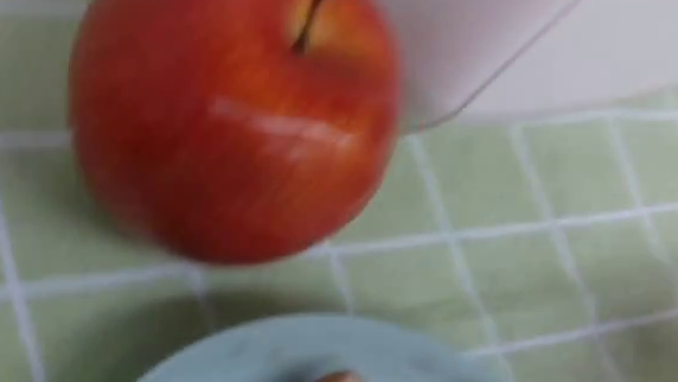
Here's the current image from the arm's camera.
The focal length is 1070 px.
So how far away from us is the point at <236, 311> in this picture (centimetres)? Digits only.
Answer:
30.0
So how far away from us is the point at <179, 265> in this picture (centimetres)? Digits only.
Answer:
29.6
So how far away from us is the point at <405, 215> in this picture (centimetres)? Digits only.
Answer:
36.4
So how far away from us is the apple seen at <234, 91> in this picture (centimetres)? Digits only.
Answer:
22.5
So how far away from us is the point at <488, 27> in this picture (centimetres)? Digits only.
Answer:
26.6
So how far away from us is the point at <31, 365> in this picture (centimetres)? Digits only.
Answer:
25.8
